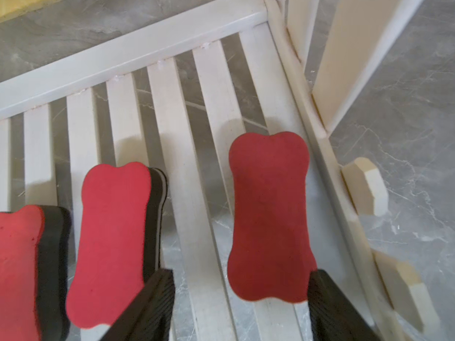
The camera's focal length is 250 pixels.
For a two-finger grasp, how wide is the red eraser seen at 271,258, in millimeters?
About 33 mm, judging by the image.
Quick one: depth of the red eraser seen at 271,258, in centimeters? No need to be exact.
Roughly 11 cm.
